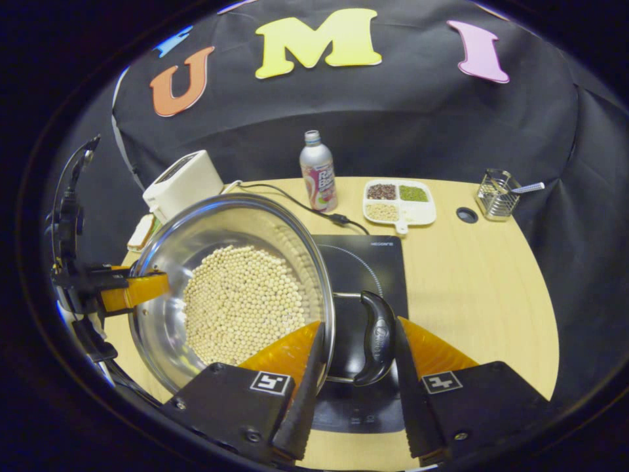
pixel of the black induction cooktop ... <363, 262>
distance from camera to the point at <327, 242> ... 13.5 inches.
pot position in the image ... <196, 236>
